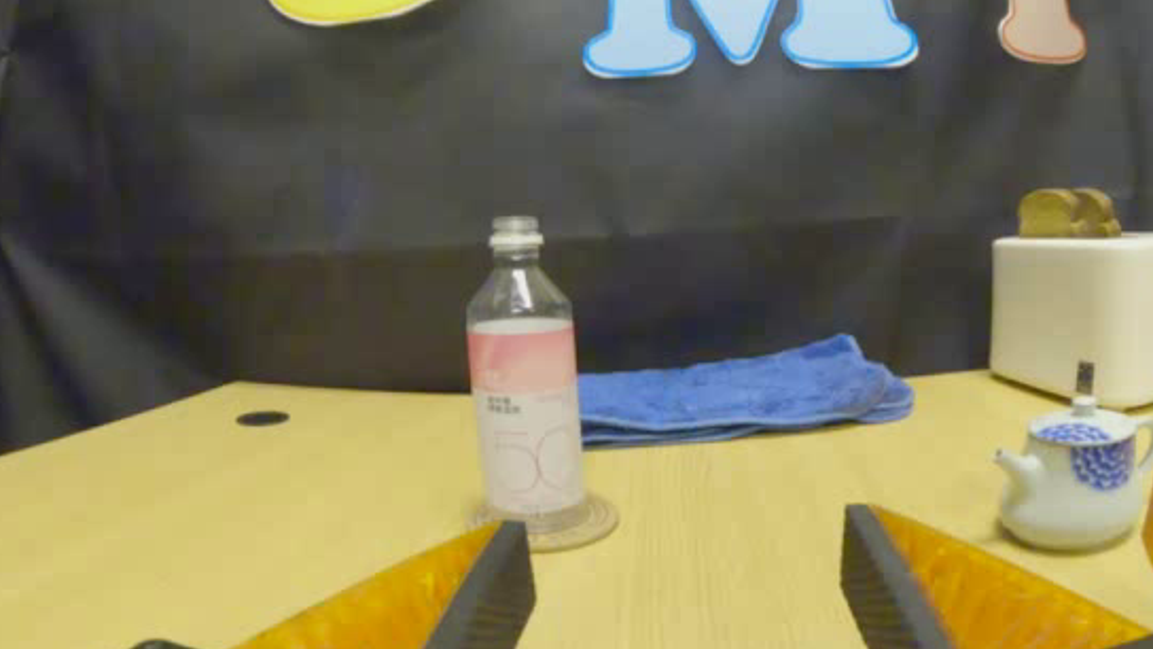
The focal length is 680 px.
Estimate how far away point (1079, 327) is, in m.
0.535
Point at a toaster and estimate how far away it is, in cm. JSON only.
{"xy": [1092, 293], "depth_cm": 52.2}
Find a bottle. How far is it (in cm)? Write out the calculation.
Position in the image: (518, 314)
Opposite edges: (470, 378), (576, 371)
Apparent size = √((576 − 470)² + (378 − 371)²) = 106 px
Physical size ≈ 6.2 cm
Distance = focal length × physical size ÷ apparent size = 680 × 6.2 ÷ 106 = 39.8 cm
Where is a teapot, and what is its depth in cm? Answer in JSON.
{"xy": [1081, 478], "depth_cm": 28.3}
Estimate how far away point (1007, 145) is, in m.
0.722
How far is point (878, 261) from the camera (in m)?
0.709
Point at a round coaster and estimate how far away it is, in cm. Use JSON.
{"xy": [573, 527], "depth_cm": 37.5}
